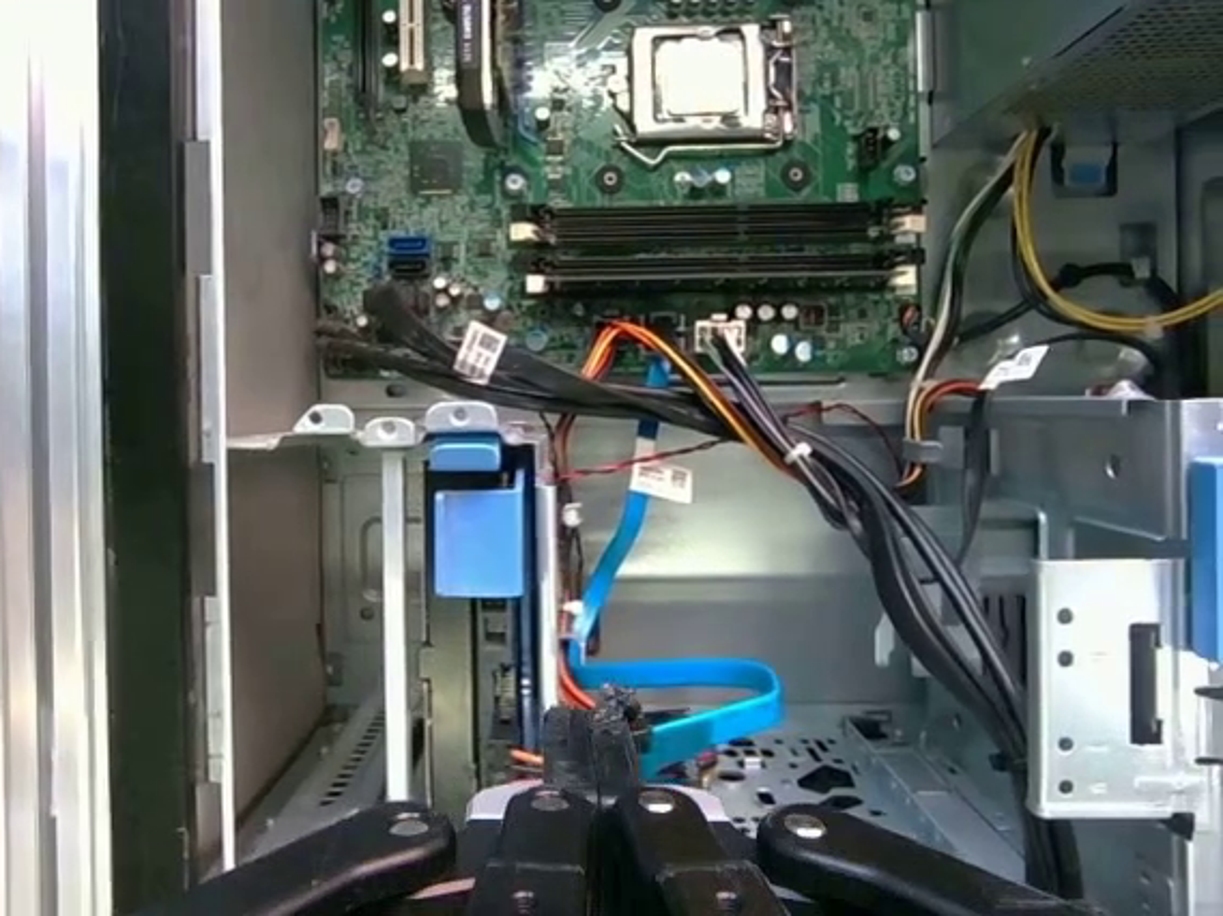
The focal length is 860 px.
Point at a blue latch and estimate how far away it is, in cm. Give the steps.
Pixel: (1206, 474)
Endpoints: (1204, 459), (1204, 656)
Apparent size = 656 - 459 = 197 px
Physical size ≈ 4.5 cm
Distance from the camera = focal length · physical size / apparent size = 860 · 4.5 / 197 = 19.6 cm
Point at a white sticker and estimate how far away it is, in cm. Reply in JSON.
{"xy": [480, 351], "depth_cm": 27.6}
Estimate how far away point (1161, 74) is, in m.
0.274
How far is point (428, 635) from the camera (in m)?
0.214
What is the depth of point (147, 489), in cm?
19.4
